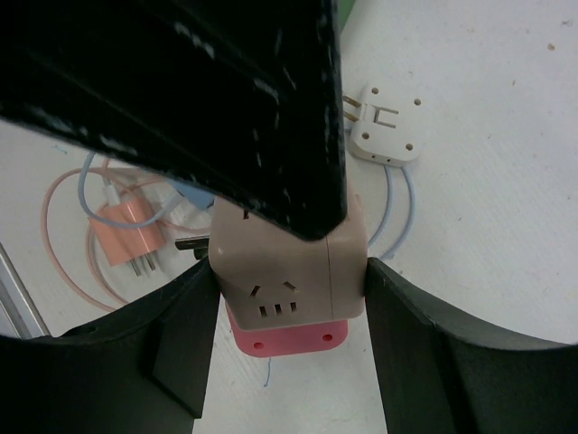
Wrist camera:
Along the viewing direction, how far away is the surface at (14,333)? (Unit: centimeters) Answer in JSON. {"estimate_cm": 28.5}
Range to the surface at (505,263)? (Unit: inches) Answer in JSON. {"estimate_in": 11.3}
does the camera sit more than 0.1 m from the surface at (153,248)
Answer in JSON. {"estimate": true}
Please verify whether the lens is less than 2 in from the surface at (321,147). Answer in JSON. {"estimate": false}
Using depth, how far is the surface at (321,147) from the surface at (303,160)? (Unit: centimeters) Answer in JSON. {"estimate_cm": 0.4}
